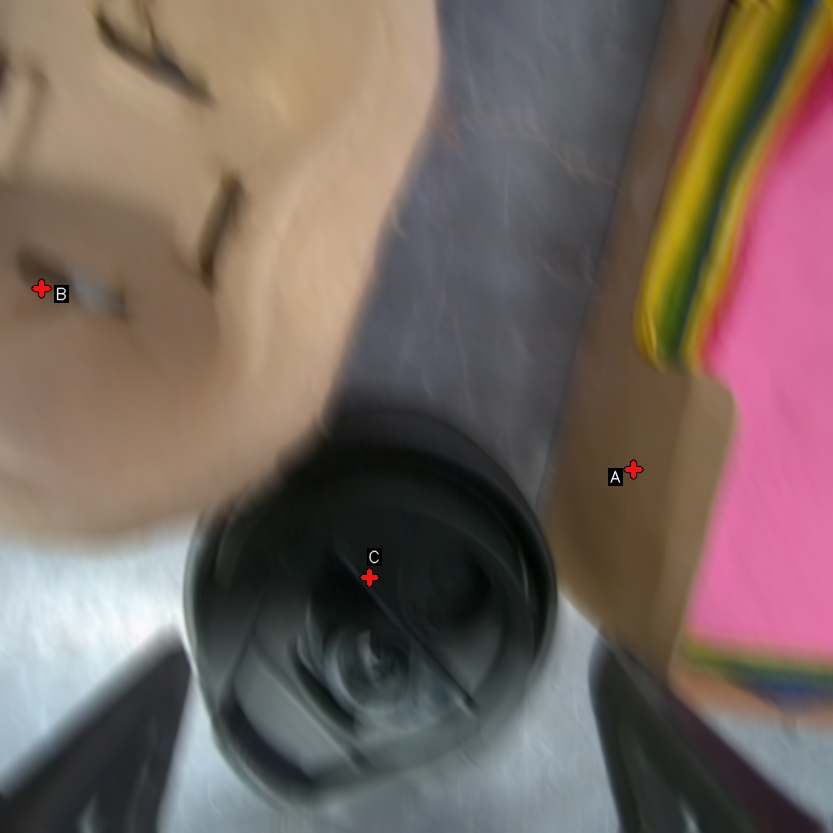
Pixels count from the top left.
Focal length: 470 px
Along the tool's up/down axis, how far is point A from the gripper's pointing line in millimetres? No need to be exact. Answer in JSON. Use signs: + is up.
{"up_mm": 25}

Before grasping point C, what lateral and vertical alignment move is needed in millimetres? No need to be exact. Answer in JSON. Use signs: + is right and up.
{"right_mm": -3, "up_mm": 12}

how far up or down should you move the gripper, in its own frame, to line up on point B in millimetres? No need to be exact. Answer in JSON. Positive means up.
{"up_mm": 64}

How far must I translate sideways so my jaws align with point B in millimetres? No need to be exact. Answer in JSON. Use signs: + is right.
{"right_mm": -69}

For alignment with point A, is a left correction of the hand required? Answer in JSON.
{"estimate": false}

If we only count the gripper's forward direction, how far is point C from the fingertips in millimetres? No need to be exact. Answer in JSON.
{"estimate_mm": 11}

